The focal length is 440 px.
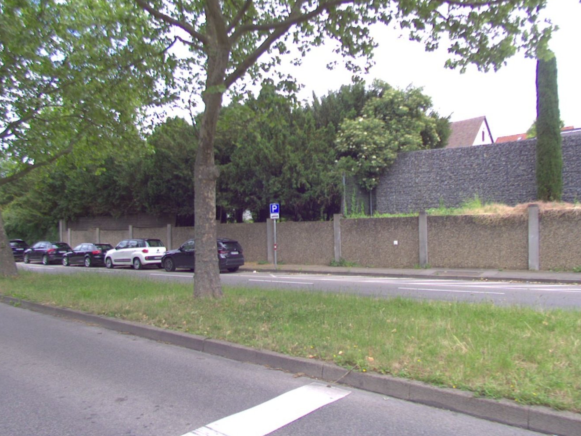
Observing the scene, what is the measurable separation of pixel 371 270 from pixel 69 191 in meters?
24.9

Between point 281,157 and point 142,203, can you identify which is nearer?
point 281,157

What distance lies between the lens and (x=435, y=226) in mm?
17607

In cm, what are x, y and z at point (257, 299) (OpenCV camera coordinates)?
(-65, 157, 866)

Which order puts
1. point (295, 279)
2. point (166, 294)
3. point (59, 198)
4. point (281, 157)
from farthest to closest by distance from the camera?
point (59, 198)
point (281, 157)
point (295, 279)
point (166, 294)

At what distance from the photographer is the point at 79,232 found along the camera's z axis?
33.3 metres

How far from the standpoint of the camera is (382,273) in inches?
674

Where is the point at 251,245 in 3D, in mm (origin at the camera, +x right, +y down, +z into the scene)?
(-2083, 1441, 23232)

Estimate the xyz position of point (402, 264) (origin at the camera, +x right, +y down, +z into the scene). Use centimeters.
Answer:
(471, 192, 1844)

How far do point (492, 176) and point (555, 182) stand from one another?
2.83 metres

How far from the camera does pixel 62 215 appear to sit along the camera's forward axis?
34.5 metres

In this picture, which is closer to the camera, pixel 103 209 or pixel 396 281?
pixel 396 281

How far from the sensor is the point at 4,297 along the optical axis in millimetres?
11258

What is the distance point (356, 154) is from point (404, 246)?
245 inches

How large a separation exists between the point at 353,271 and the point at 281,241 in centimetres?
507

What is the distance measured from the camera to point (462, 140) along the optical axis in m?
48.1

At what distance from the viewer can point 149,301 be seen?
865cm

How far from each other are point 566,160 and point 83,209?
31.1 metres

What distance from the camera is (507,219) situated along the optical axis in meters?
16.1

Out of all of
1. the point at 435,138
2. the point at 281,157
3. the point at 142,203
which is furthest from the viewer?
the point at 142,203

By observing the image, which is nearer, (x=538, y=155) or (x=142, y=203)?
(x=538, y=155)

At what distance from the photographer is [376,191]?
76.6 ft

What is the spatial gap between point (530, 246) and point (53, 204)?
112ft
